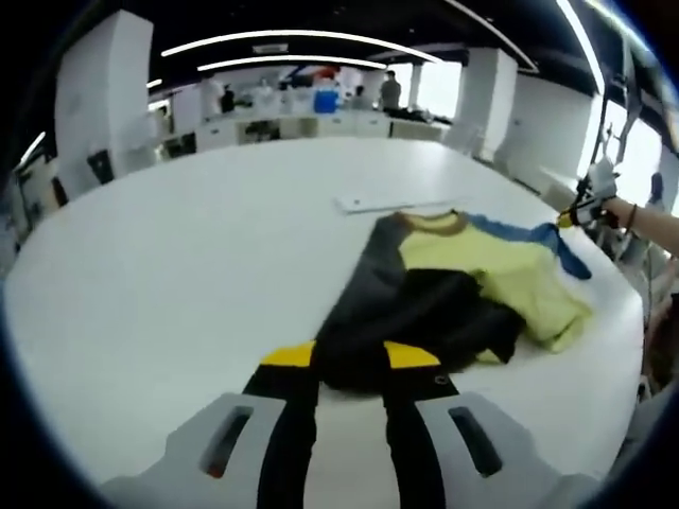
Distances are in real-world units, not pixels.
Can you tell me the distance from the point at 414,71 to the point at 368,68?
132.6cm

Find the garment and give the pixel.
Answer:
(446,286)

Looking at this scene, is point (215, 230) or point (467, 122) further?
point (467, 122)

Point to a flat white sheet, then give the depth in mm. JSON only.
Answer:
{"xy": [398, 202], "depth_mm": 391}

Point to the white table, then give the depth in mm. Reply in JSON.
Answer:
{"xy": [191, 276], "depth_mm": 216}

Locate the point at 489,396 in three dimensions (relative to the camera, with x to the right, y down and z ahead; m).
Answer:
(0.120, 0.124, 0.131)

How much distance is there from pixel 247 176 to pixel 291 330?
404 millimetres

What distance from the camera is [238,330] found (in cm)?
17.4

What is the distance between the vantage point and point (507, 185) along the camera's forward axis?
0.618 metres

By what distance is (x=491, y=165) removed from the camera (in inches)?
116.88

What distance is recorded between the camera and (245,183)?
42.5 cm

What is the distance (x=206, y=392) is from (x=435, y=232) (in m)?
0.331

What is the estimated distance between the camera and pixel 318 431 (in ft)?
0.381

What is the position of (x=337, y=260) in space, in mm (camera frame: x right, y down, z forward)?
(-11, 13, 259)

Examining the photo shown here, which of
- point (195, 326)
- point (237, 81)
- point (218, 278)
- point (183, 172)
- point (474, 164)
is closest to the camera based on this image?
point (195, 326)

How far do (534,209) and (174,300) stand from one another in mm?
799

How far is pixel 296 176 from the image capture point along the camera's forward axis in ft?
1.513

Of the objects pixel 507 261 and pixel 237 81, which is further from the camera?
pixel 237 81

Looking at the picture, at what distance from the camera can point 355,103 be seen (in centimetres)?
383.0

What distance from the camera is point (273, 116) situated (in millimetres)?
1771
